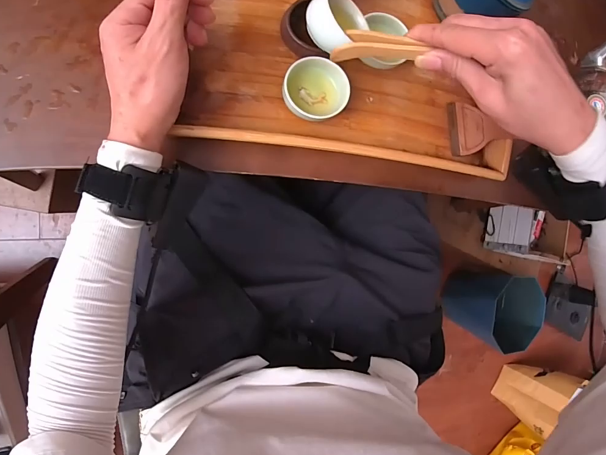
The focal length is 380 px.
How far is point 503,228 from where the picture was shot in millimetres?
852

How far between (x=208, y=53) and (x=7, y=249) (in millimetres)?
902

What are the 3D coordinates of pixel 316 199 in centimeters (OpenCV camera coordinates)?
(1.9, -3.9, 52.9)

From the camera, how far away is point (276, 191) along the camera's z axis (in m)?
0.467

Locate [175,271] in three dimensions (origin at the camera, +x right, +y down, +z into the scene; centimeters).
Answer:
(-13.8, 4.6, 38.9)

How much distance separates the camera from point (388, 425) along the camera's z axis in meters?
0.336

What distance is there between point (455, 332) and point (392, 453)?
103.4 centimetres

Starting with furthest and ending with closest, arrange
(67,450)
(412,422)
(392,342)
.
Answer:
(392,342)
(412,422)
(67,450)

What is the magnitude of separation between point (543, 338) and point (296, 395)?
1.374 m

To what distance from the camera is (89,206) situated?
223 mm

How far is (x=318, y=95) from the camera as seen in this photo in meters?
0.331

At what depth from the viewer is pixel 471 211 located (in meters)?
0.907

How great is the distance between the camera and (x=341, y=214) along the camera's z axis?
501 mm

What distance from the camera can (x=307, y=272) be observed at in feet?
1.367

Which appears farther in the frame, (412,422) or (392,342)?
(392,342)

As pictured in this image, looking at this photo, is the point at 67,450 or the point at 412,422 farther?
the point at 412,422

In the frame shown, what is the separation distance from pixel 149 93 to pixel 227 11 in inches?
6.31

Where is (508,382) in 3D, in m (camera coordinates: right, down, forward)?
(0.782, 0.568, 1.177)

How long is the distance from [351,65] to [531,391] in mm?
1306

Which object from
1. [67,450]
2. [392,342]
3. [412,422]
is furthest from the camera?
[392,342]

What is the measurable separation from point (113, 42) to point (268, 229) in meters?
0.269

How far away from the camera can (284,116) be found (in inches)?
13.21
